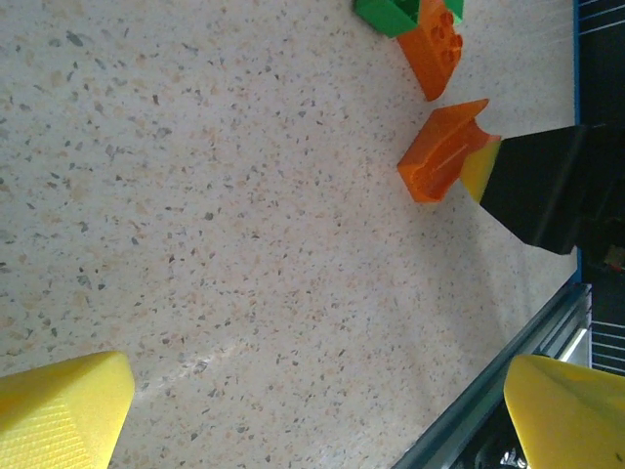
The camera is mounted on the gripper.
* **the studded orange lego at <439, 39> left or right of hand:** right
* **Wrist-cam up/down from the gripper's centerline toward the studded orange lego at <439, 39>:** up
